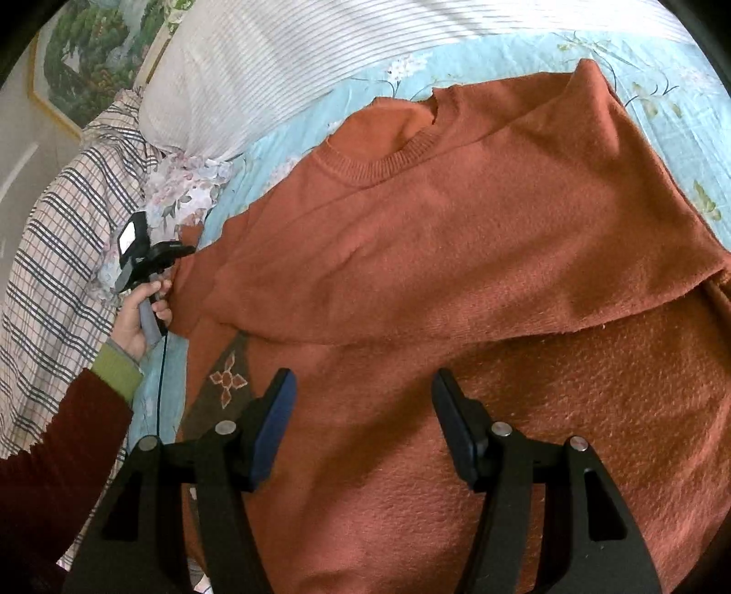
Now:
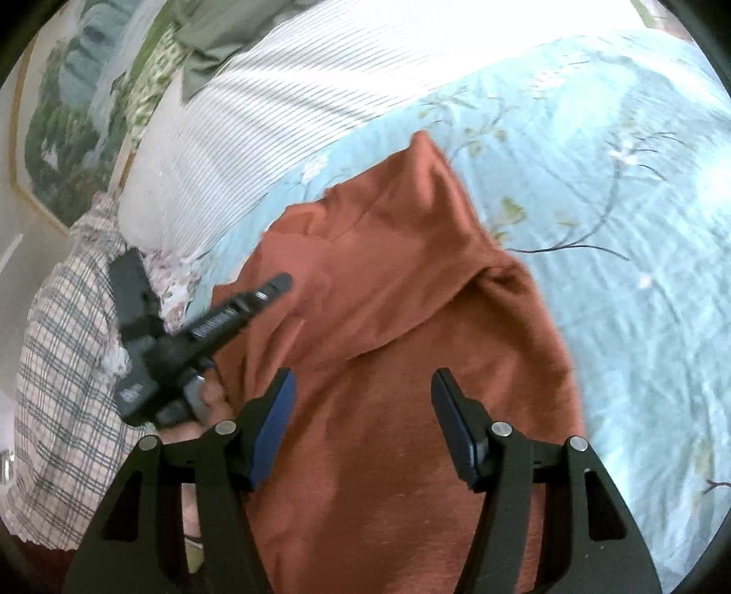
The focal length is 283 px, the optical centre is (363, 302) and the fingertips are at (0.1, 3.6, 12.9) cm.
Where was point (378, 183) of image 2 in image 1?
[522, 100]
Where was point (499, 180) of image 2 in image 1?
[684, 158]
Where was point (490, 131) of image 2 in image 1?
[664, 99]
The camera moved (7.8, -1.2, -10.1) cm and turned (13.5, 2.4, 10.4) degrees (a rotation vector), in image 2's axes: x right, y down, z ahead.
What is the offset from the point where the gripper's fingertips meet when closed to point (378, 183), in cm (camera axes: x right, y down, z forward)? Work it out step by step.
Same point in image 1: (522, 100)
Lens distortion: too large to triangulate
Depth ≈ 30.9 cm
Right of the camera ≈ 1.7 cm
Down from the camera ≈ -13.8 cm
From the fingertips = (right, down, depth) − fingertips = (1.7, -13.8, 30.9) − (0.1, 3.6, 12.9) = (1.6, -17.4, 18.0) cm
Would closing now pinch that exact spot? no
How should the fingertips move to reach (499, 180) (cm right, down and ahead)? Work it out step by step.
Same point in image 1: (684, 158)
Lens distortion: too large to triangulate
Depth ≈ 19.9 cm
Right of the camera ≈ 11.2 cm
Down from the camera ≈ -10.0 cm
From the fingertips = (right, down, depth) − fingertips = (11.2, -10.0, 19.9) − (0.1, 3.6, 12.9) = (11.1, -13.6, 7.0) cm
Would closing now pinch that exact spot? no
